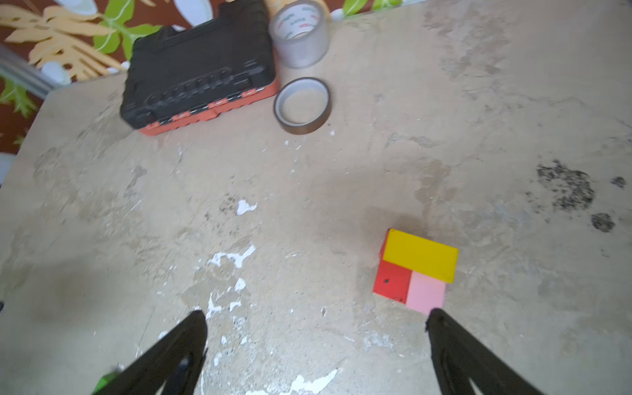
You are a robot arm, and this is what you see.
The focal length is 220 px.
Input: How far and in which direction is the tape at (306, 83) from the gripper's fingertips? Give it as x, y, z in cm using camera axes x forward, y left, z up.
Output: (26.5, 1.4, 22.2)
